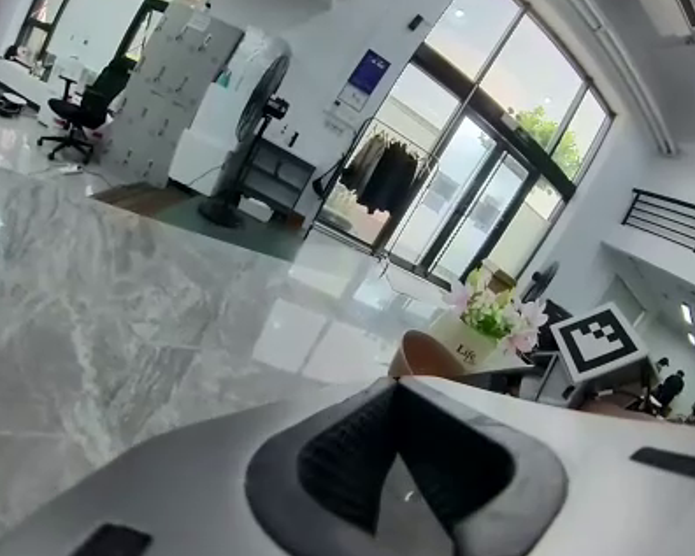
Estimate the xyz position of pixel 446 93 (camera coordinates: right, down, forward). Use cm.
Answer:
(121.1, -236.9, 275.8)

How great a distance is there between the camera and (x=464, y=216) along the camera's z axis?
138.59 inches

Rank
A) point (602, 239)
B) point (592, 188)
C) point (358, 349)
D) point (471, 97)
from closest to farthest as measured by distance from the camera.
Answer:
1. point (358, 349)
2. point (471, 97)
3. point (592, 188)
4. point (602, 239)

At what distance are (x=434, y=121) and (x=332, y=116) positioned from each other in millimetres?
1343

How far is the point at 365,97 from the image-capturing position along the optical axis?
8.325 feet

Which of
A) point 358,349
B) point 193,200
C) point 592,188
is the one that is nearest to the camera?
point 358,349

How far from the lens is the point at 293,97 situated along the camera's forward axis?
8.092 feet

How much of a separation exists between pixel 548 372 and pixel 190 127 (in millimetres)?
3036

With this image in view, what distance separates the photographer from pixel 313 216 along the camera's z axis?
306.8cm

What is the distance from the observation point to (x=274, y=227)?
275.4 cm

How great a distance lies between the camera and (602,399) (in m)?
0.146

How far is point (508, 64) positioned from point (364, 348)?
4.313 metres

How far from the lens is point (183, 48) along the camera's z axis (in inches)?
72.66

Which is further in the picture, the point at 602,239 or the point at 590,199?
the point at 602,239

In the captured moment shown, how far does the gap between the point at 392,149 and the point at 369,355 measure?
8.957 feet

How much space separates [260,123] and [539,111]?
3.875 meters

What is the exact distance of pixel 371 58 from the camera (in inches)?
92.10

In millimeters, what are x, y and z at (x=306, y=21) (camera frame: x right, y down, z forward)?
(-555, -2683, 2106)

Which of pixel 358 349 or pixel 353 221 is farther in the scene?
pixel 353 221

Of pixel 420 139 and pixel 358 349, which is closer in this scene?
pixel 358 349

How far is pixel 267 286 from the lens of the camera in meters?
0.399

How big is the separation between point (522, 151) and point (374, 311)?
4.036 meters

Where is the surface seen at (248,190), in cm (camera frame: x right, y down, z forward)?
(-105.7, -89.7, 266.5)
